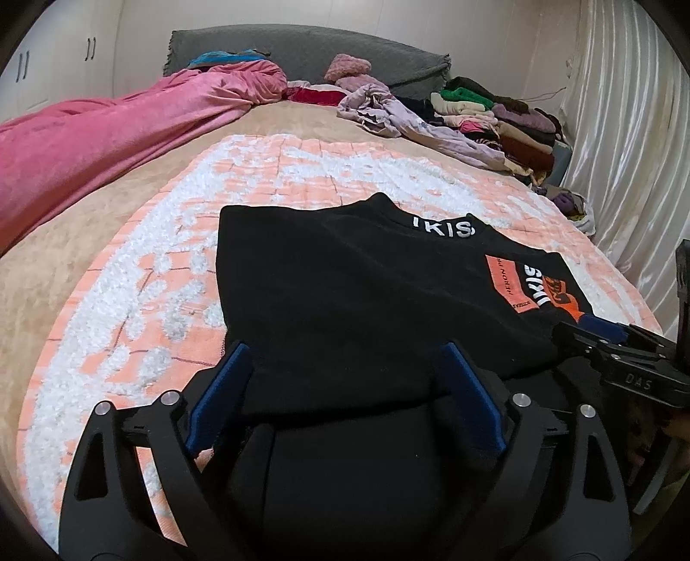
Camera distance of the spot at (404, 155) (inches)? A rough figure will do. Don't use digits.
twenty-two inches
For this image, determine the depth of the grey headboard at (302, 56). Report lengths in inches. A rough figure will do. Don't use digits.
fifty-four inches
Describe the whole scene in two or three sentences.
A black garment with white lettering and an orange patch is laid out on a peach-and-white cover on a bed, with black and blue gripper parts in front of it. Behind it are a pink blanket, a pile of clothes and a grey headboard. Pale cabinets stand on the left and a light, shiny curtain hangs on the right.
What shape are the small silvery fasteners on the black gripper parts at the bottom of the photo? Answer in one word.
Round
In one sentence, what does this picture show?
It shows a black garment lying on a bed in front of gripper fingers, with a pink blanket and piled clothes in the background.
